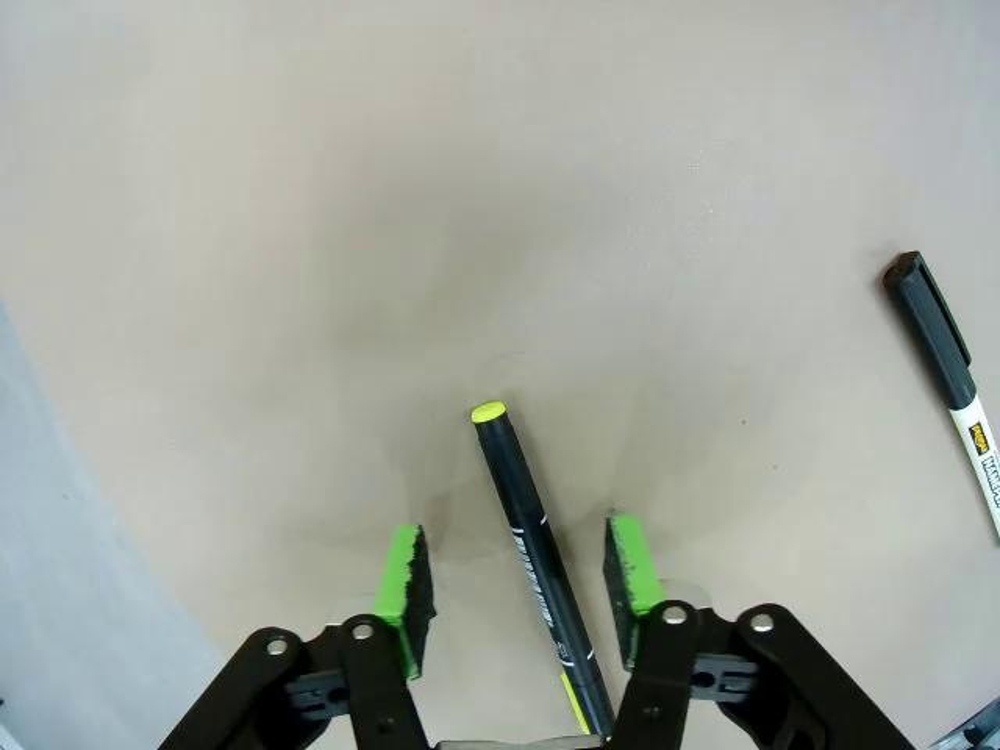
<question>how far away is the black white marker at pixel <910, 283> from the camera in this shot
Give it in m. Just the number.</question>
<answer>0.122</answer>
